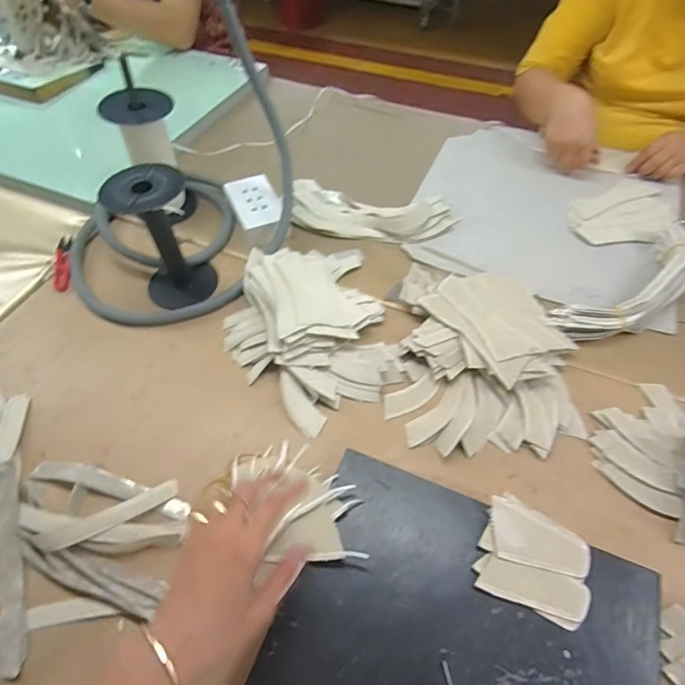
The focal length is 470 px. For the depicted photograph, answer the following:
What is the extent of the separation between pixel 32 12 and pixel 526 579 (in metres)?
1.252

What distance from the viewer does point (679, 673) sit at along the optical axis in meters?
0.385

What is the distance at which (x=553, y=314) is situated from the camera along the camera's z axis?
0.605 m

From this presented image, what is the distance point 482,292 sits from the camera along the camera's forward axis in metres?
0.612

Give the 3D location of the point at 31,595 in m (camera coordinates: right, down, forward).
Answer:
(-0.284, 0.231, 0.425)

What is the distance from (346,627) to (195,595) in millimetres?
157

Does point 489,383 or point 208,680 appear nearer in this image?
point 208,680

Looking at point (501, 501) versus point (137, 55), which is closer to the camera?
point (501, 501)

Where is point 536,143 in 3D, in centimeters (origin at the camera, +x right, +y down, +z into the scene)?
(34.5, -35.3, 82.8)

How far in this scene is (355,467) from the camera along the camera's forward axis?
479mm

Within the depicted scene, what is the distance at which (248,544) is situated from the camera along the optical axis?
1.069 feet

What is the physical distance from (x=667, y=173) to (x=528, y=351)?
0.476 meters

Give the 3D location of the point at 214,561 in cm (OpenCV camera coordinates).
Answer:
(-8.7, 14.8, 31.4)

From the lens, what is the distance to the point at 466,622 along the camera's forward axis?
0.397 meters

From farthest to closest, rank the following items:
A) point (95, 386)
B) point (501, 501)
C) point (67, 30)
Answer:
point (67, 30), point (95, 386), point (501, 501)

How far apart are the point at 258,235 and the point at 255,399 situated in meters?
0.269

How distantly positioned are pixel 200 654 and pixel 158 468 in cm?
24.7

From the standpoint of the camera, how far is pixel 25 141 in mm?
888

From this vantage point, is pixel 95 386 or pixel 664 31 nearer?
pixel 95 386

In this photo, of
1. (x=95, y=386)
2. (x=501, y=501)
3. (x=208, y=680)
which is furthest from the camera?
(x=95, y=386)

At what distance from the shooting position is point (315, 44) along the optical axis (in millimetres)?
2340

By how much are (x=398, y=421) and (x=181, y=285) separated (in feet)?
1.152

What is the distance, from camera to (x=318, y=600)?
0.407 metres
